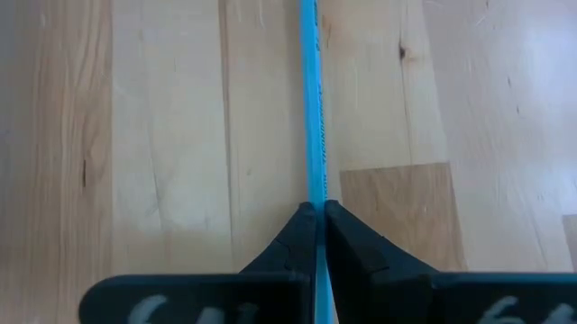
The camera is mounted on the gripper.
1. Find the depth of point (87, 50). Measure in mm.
96 millimeters
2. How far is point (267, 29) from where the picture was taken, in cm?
10.0 centimeters
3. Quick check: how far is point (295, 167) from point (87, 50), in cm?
7.9 centimeters
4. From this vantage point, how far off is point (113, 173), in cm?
9.2 centimeters
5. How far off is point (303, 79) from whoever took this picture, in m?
0.099 meters
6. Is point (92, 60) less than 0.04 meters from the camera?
No
